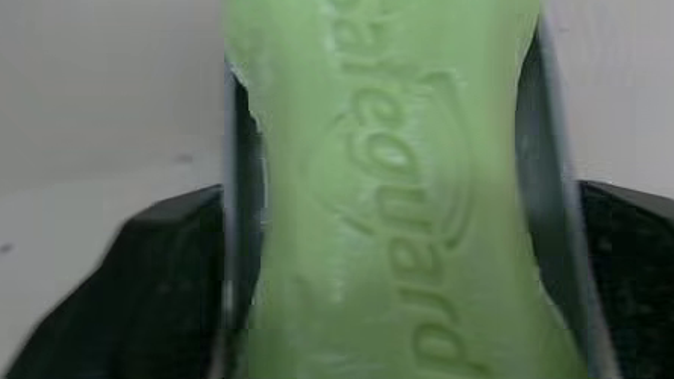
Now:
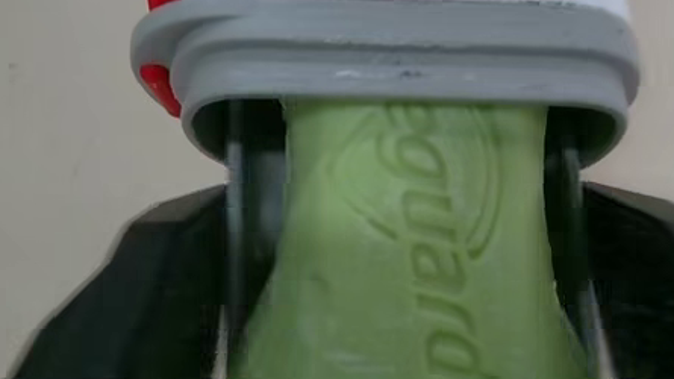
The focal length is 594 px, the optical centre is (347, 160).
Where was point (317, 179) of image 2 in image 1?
moved
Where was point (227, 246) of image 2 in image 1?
on the gripper
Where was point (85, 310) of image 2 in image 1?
on the gripper
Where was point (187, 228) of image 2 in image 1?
on the gripper
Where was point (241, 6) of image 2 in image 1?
out of view
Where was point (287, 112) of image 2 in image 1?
on the gripper
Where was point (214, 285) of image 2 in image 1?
on the gripper
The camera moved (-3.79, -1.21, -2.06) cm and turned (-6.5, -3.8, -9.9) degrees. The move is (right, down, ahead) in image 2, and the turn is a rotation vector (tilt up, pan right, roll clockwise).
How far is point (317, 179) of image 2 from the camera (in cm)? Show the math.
Match in image 1: it moved, so can't triangulate
Estimated depth ≈ 7.5 cm
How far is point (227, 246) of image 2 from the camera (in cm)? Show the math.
Match in image 1: it moves with the camera, so can't triangulate
Estimated depth ≈ 8.7 cm
